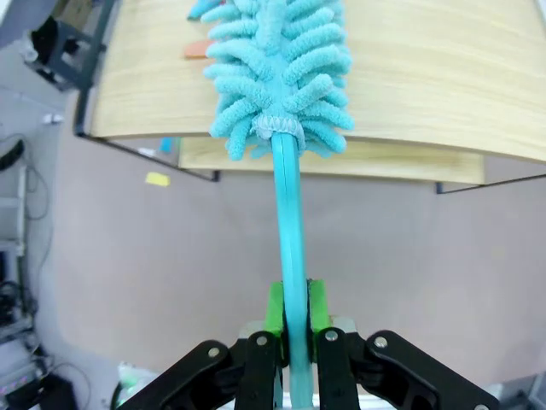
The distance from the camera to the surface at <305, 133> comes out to fourteen centimetres.
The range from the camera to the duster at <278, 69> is twelve centimetres.
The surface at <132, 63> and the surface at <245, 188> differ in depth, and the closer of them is the surface at <132, 63>.
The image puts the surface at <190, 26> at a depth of twenty centimetres.
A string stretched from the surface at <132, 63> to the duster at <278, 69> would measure fifteen centimetres.
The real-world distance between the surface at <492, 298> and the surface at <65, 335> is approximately ninety-five centimetres.
